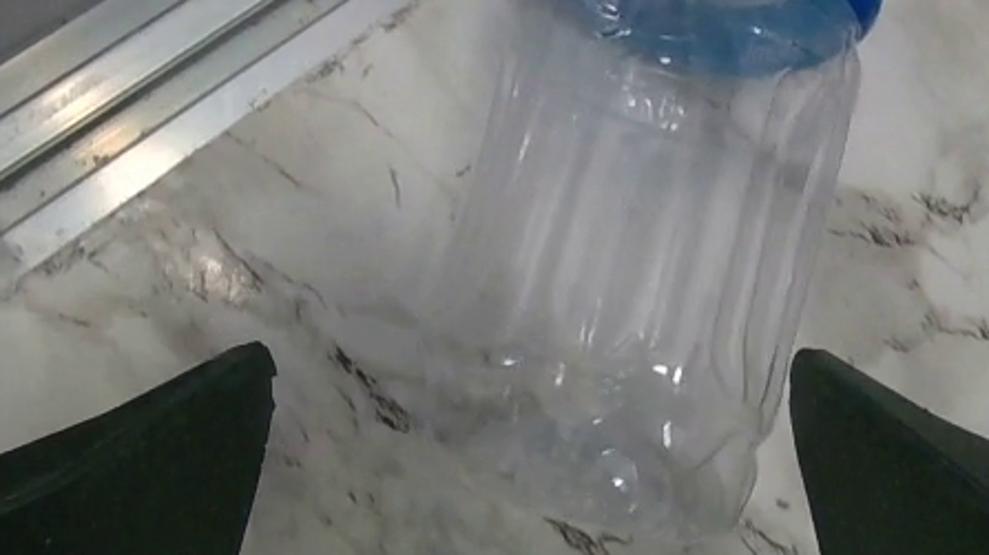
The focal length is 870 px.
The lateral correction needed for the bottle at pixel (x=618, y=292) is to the right.
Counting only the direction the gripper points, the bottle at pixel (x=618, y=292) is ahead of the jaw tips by 4cm.
